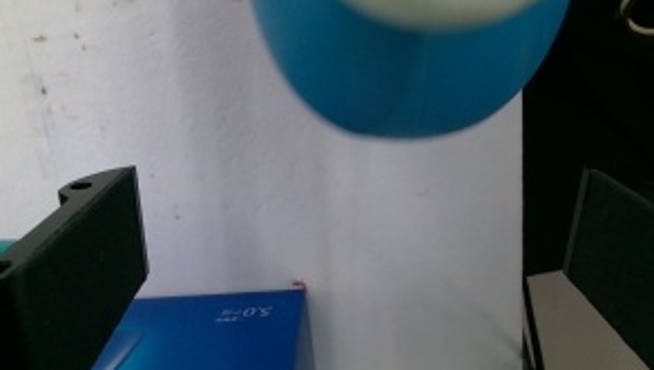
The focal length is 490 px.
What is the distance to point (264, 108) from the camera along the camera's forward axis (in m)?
0.296

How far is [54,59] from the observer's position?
292 mm

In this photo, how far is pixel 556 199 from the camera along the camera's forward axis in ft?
1.327

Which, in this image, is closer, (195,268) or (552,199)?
(195,268)

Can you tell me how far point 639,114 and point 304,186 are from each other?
0.886ft

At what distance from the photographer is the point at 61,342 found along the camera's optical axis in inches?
2.90

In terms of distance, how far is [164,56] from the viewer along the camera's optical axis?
0.952 feet

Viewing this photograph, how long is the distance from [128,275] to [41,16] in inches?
10.30

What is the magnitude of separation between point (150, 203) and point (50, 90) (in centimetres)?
9.4

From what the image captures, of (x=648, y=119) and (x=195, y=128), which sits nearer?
(x=195, y=128)

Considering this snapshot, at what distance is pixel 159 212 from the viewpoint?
1.032 feet

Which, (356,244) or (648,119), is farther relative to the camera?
(648,119)

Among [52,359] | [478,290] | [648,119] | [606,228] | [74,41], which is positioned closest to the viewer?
[52,359]

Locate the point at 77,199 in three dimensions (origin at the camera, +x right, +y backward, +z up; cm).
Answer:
(-4.5, -8.6, -0.3)

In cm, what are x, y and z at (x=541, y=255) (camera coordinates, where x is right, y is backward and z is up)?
(18.4, -42.2, -6.0)

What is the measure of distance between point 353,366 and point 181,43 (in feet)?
0.791

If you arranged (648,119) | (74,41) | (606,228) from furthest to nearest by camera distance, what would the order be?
(648,119) > (74,41) > (606,228)

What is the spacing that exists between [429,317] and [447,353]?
3.0 centimetres

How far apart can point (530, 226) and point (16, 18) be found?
405 millimetres

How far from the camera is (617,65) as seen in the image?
376 millimetres

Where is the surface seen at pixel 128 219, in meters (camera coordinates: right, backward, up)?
(-0.040, -0.097, -0.007)

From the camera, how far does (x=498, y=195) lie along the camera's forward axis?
30.5 cm

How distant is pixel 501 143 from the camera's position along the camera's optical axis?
298 millimetres
